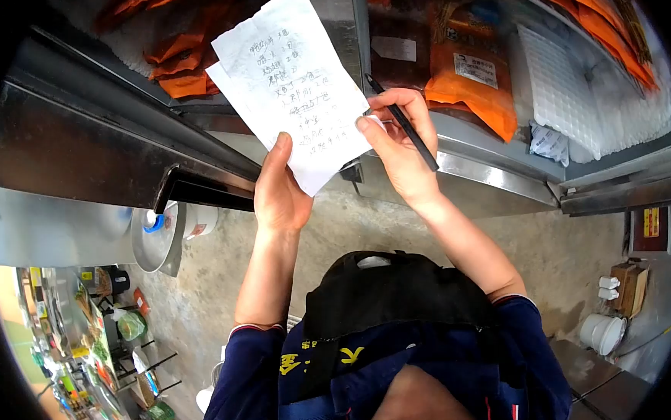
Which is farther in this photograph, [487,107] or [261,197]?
[487,107]

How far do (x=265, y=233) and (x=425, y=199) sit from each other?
17.6 cm

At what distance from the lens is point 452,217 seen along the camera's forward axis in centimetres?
24.4

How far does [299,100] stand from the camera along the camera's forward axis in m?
0.219

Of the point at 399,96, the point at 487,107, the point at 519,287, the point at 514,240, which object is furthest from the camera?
the point at 514,240

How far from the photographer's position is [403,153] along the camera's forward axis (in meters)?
0.217

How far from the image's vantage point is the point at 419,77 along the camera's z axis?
0.406m

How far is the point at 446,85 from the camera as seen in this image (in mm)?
368

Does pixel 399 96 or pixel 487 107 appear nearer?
pixel 399 96

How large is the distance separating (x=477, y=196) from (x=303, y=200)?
1.311 m

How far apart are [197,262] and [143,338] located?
4.753 ft

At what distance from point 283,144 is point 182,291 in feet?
6.652

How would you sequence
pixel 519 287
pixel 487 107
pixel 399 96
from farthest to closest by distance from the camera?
pixel 487 107 > pixel 519 287 > pixel 399 96

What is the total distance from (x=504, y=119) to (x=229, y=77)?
476mm

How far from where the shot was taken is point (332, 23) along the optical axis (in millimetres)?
194

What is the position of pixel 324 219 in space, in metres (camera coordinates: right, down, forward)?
(-0.065, 0.059, 1.402)

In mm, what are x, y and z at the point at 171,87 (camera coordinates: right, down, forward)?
(-440, -324, 448)

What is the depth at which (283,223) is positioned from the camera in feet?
0.799

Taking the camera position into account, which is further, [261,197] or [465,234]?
[465,234]

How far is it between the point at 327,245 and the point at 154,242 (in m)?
1.103

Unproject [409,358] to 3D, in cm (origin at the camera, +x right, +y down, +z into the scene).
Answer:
(6.5, 13.2, 17.1)

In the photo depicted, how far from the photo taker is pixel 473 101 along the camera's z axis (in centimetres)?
36.0

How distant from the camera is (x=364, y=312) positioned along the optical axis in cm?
22.8
